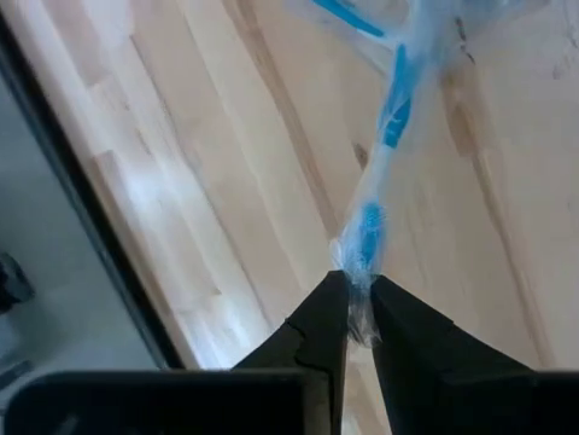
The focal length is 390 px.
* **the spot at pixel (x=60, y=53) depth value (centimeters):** 36.5
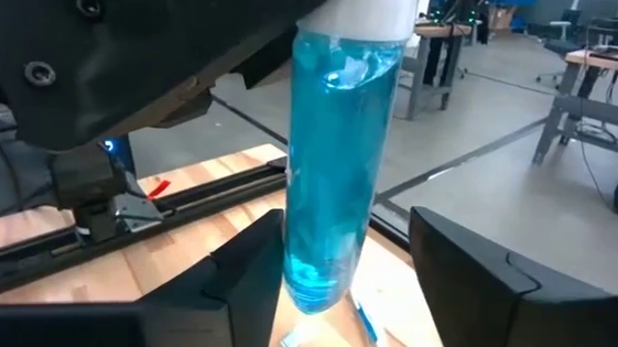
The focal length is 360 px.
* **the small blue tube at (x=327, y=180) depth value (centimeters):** 7.2
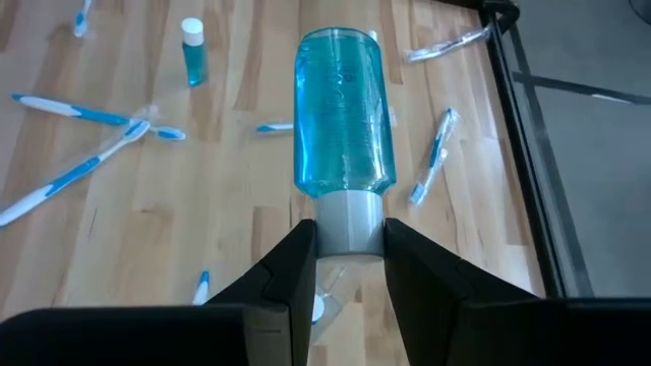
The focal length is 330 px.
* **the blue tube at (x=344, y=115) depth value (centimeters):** 11.3
